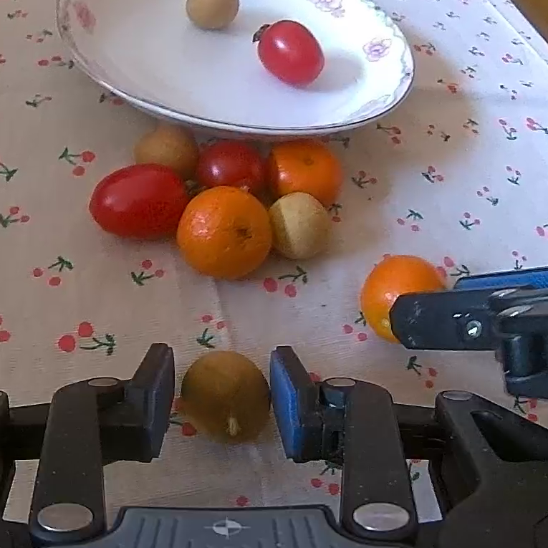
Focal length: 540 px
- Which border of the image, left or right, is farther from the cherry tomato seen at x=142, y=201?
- right
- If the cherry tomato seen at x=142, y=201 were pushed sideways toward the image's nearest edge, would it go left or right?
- left
